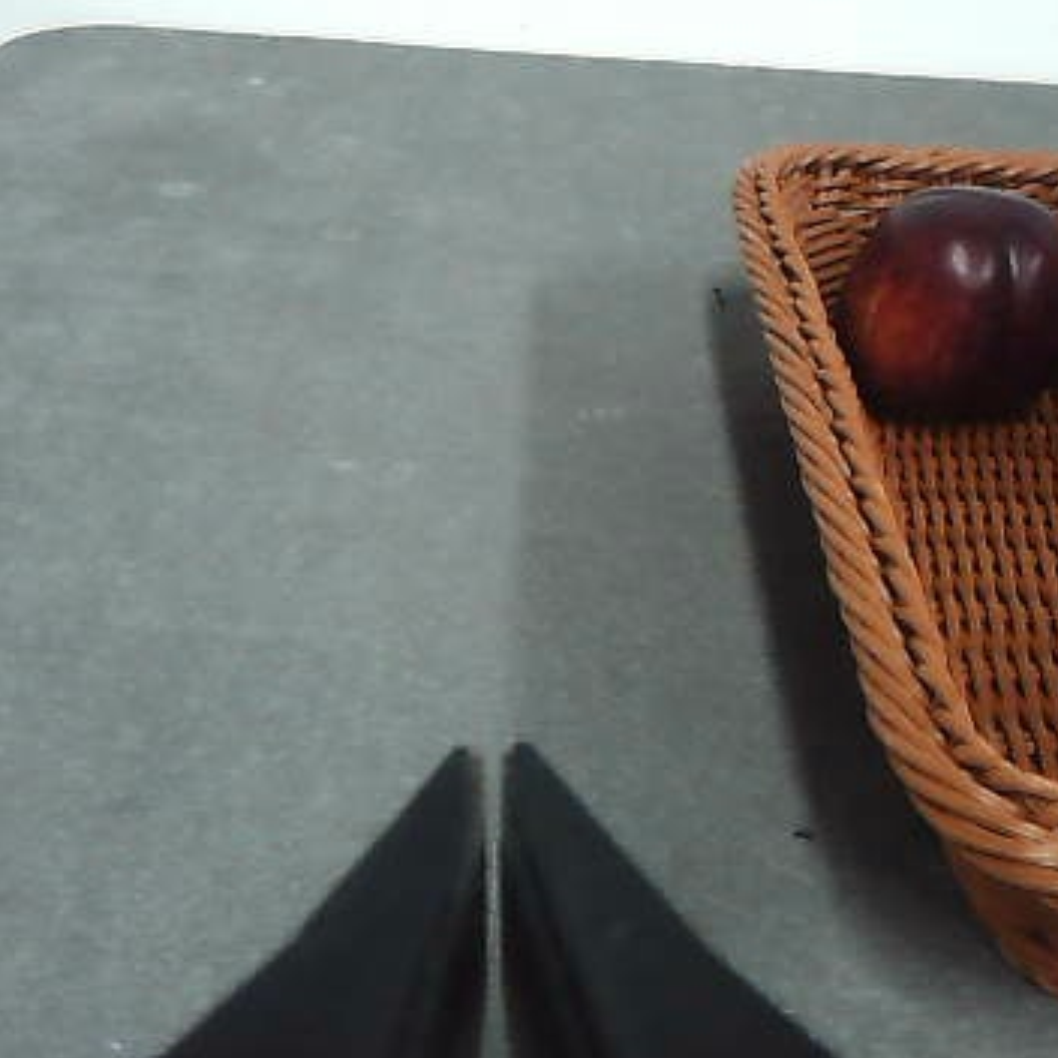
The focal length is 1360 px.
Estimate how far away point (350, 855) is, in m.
0.262
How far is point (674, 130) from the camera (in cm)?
62.1
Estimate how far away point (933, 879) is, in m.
0.262
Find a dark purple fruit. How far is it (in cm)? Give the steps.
Position in the image: (963, 284)
Edge pixels: (960, 187), (960, 416)
Size in the image = 416 - 187 = 229 px
Real size ~ 6.2 cm
Depth = focal length * real size / size in the image = 1360 * 6.2 / 229 = 36.8 cm
